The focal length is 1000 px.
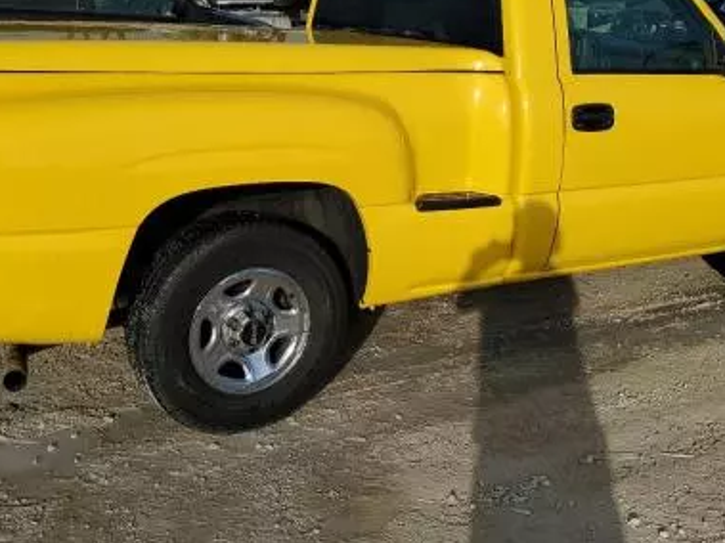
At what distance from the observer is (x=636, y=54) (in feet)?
14.1

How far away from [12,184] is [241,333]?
3.41 ft

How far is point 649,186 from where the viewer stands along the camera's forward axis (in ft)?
14.3

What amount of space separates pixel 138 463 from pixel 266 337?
0.63 meters

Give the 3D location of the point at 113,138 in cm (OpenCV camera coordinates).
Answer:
(-77, -41, 305)

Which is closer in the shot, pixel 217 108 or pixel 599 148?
pixel 217 108

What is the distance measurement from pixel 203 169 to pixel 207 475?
1.06 meters

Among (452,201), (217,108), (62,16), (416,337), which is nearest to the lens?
(217,108)

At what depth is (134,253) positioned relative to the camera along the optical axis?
11.4ft

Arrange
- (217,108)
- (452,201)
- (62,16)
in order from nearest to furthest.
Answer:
1. (217,108)
2. (452,201)
3. (62,16)

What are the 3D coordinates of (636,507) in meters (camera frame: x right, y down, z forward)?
(0.89, 0.77, 3.31)

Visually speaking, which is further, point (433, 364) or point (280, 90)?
point (433, 364)

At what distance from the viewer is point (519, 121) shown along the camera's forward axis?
3881mm

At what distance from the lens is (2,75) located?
300 centimetres

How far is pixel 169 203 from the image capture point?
3.38 m

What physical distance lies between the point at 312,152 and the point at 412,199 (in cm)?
52

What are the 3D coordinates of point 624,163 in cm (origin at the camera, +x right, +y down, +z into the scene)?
(111, -46, 423)

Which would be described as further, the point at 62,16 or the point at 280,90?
the point at 62,16

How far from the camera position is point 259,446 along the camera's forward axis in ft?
12.1

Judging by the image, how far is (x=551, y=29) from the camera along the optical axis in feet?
12.9

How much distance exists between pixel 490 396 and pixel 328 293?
33.6 inches

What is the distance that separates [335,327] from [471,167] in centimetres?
82

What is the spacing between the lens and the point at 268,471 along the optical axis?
3.50 metres
